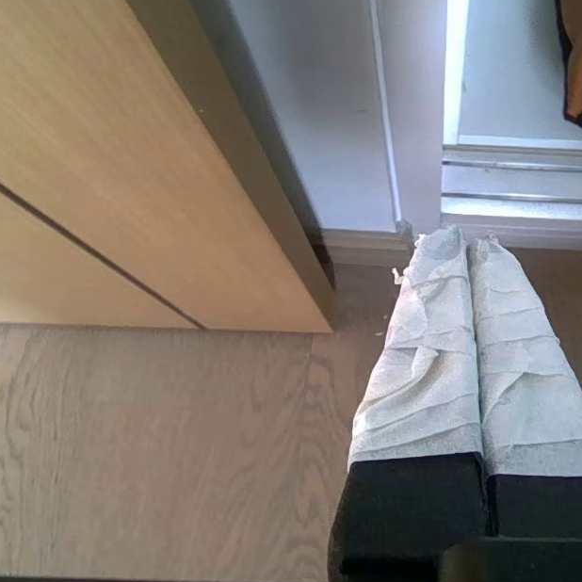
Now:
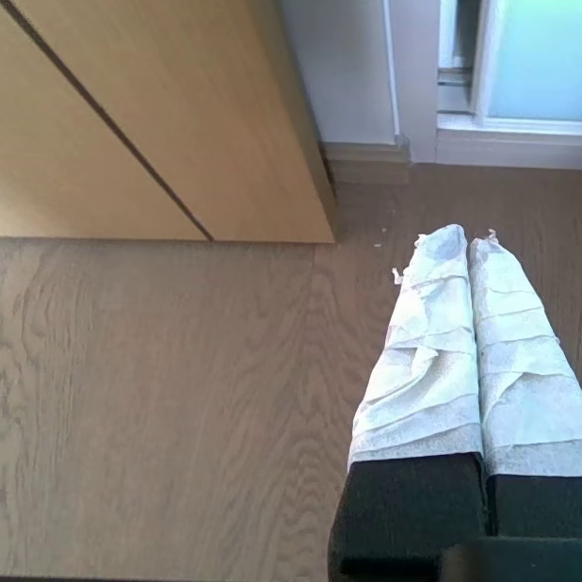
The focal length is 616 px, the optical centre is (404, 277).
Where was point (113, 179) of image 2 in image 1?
[97, 286]
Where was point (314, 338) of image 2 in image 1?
[310, 435]
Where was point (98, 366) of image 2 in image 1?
[85, 464]
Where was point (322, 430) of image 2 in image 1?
[319, 536]
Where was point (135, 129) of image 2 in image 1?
[117, 253]
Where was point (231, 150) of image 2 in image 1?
[220, 269]
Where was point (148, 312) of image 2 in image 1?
[137, 404]
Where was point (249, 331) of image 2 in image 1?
[243, 427]
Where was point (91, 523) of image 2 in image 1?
out of view
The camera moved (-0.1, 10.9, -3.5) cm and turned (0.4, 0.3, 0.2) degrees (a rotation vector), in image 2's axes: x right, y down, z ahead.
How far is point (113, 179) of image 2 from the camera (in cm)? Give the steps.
Same point in image 1: (97, 286)
Lens distortion: small
With the camera's turn undone = (97, 286) rotated by (-0.4, -0.3, -0.2) degrees = (93, 291)
Disparity in y = 291 − 179 = 112 px
Pixels from centre = 291 − 277 = 14 px
Depth = (focal length × move down − pixels from centre × move ahead) ÷ disparity = (616 × 10.9 − 14 × (-3.5)) ÷ 112 = (6714.4 − (-49)) ÷ 112 = 6763.4 ÷ 112 = 60.4 cm
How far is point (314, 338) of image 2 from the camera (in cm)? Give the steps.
Same point in image 1: (310, 435)
Lens distortion: small
With the camera's turn undone = (310, 435) rotated by (-0.4, -0.3, -0.2) degrees = (307, 440)
Disparity in y = 440 − 338 = 102 px
Pixels from centre = 440 − 277 = 163 px
Depth = (focal length × move down − pixels from centre × move ahead) ÷ disparity = (616 × 10.9 − 163 × (-3.5)) ÷ 102 = (6714.4 − (-570.5)) ÷ 102 = 7284.9 ÷ 102 = 71.4 cm
